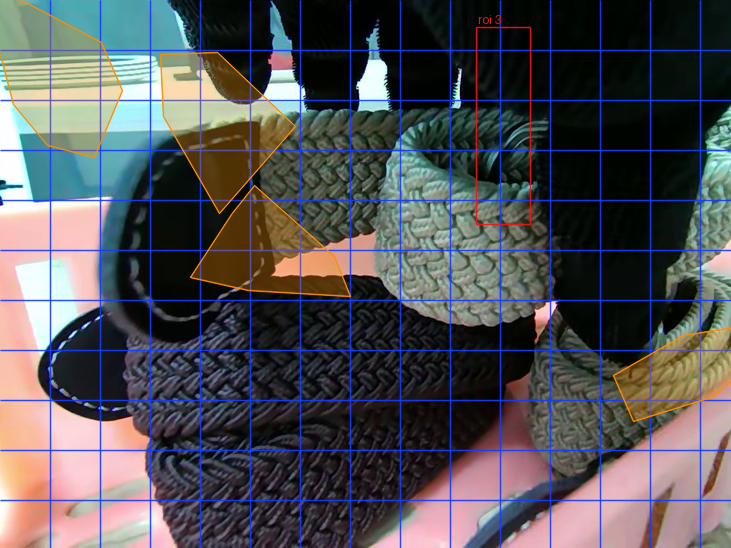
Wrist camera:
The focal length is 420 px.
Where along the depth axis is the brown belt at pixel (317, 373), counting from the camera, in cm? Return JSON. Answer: {"answer_cm": 10.0}
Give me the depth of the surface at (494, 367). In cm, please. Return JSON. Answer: {"answer_cm": 11.7}
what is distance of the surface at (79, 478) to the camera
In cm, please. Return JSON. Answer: {"answer_cm": 12.9}
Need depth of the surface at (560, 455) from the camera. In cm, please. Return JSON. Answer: {"answer_cm": 11.0}
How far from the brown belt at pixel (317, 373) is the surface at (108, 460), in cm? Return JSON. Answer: {"answer_cm": 7.9}
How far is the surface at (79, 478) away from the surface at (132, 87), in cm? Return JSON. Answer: {"answer_cm": 50.3}
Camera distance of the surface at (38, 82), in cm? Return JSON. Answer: {"answer_cm": 53.2}
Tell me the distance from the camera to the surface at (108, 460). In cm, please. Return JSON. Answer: {"answer_cm": 13.4}
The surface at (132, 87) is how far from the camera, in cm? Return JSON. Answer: {"answer_cm": 50.8}
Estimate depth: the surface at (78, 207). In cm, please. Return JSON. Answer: {"answer_cm": 12.5}
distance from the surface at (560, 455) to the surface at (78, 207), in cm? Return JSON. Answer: {"answer_cm": 15.0}
